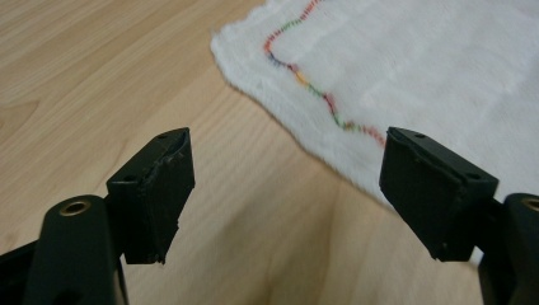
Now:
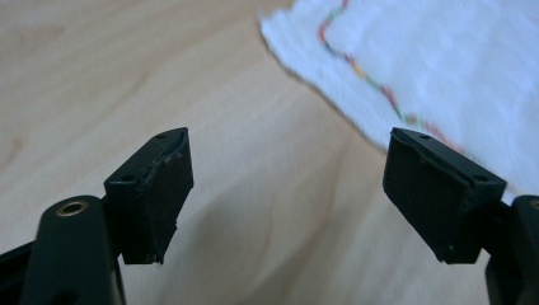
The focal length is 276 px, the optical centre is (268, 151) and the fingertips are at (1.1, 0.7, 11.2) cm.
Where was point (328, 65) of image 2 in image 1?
[269, 75]
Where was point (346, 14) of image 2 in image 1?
[302, 24]
